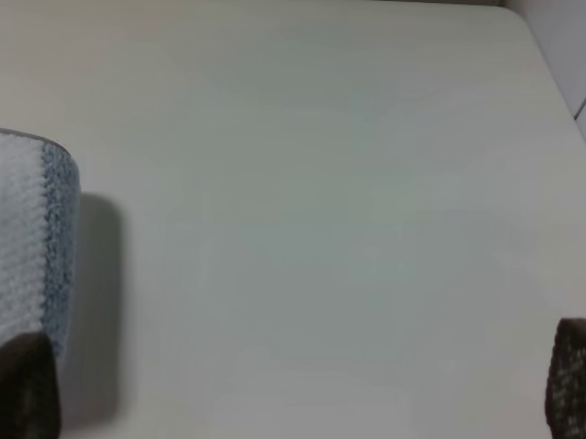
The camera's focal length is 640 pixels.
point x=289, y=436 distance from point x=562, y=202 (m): 0.298
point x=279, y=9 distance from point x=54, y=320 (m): 0.414
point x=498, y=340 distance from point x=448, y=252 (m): 0.075
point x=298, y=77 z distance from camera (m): 0.590
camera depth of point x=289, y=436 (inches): 14.8
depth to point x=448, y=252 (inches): 18.8
